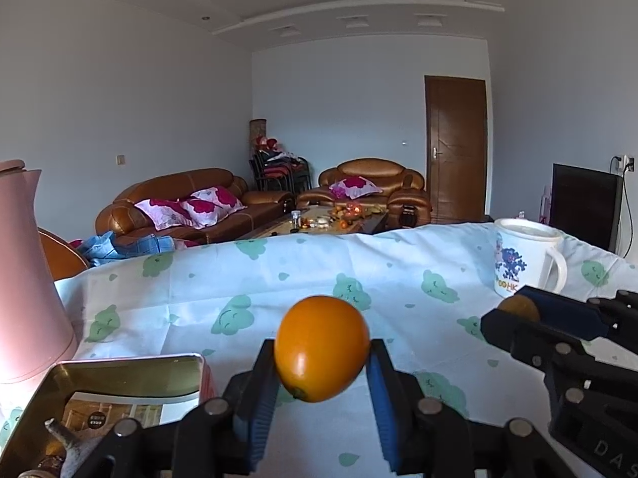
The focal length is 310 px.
Operator: Between saying the white printed mug is on the photo's right and saying it is on the photo's left, which is the mistake, the second or the first? Format: JSON
Robot: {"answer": "the second"}
Operator: A point one quarter of the way from the round orange fruit near (322, 343) toward the white printed mug lies on which side of the round orange fruit near (322, 343), right or left? Format: JSON
Robot: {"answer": "right"}
Operator: If someone denied that the white printed mug is farther from the camera than the round orange fruit near (322, 343), would they be right or wrong? Format: JSON
Robot: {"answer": "wrong"}
Operator: If pixel size alone were used to judge real size, would that method overestimate or underestimate the white printed mug relative to the round orange fruit near (322, 343)? Format: JSON
Robot: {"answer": "underestimate"}
